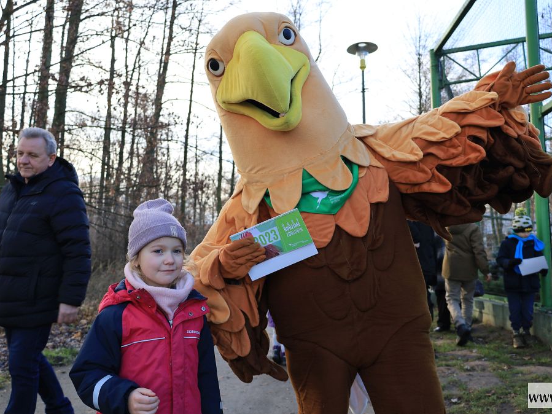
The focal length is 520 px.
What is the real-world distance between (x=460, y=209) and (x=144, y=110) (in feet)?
36.3

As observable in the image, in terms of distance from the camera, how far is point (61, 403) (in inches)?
136

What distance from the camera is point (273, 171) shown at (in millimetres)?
2415

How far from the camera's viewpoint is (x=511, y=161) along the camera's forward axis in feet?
8.09

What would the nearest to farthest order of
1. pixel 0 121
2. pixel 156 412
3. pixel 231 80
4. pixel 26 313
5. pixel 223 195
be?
pixel 156 412 < pixel 231 80 < pixel 26 313 < pixel 0 121 < pixel 223 195

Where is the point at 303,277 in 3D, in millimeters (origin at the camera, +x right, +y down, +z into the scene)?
(121, 310, 2297)

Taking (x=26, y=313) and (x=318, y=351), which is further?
(x=26, y=313)

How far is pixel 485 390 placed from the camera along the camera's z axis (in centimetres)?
429

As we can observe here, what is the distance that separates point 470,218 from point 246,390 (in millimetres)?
2971

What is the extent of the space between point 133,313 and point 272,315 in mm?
654

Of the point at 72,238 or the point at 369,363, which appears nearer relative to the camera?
the point at 369,363

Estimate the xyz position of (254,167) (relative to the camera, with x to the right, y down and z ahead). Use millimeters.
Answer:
(-103, -188, 2463)

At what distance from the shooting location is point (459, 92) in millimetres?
8452

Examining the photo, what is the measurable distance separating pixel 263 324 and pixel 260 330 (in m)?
0.05

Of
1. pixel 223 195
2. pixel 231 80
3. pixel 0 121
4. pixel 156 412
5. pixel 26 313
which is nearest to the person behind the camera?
pixel 156 412

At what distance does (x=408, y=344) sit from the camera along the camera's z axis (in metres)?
2.25

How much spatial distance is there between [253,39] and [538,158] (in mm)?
1467

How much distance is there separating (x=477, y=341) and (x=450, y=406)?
8.35ft

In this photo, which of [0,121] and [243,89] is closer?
[243,89]

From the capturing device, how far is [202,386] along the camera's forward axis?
7.01 ft

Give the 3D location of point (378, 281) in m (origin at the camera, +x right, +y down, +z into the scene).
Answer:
(0.45, 0.33, 2.29)

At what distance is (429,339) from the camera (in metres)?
2.34

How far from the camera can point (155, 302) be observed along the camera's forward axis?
6.85 feet
